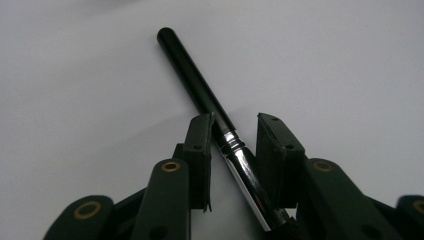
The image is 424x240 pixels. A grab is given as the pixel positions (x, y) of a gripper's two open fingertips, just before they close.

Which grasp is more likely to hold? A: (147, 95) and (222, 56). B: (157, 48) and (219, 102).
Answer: A

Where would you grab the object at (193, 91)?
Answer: [[151, 21], [231, 130]]

